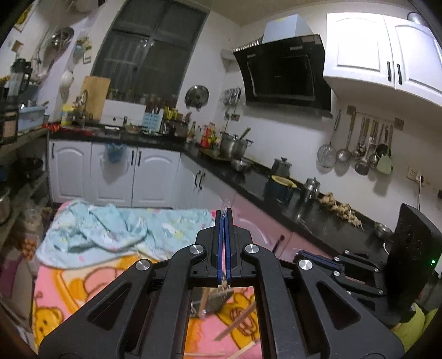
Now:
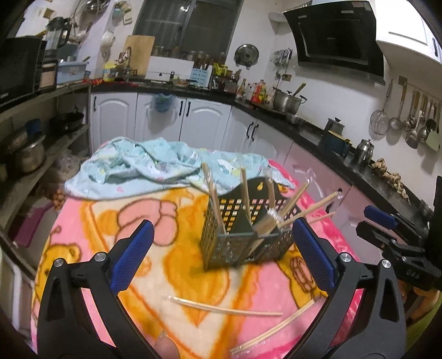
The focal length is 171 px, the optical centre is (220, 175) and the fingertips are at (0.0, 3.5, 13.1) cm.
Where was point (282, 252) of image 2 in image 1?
[221, 305]
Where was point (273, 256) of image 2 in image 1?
[214, 309]
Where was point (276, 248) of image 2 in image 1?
[216, 303]
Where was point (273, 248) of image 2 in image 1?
[213, 302]
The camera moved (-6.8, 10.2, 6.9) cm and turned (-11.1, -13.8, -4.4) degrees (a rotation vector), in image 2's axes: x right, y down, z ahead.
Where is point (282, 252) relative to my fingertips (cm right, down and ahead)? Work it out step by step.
Match in image 1: (221, 305)
Lens distortion: too large to triangulate
Estimated depth ~ 31.7 cm
Right of the camera ~ 12.9 cm
Down from the camera ~ 16.2 cm
From the fingertips = (right, down, depth) - fingertips = (12.9, 16.2, 31.7) - (0.0, 3.5, 13.1) = (12.9, 12.7, 18.6) cm
Between the fingers? no
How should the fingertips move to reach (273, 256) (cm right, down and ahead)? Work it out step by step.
Match in image 1: (214, 309)
Lens distortion: too large to triangulate
Estimated depth ~ 31.7 cm
Right of the camera ~ 11.1 cm
Down from the camera ~ 16.9 cm
From the fingertips = (right, down, depth) - fingertips = (11.1, 16.9, 31.7) - (0.0, 3.5, 13.1) = (11.1, 13.4, 18.6) cm
Between the fingers? no
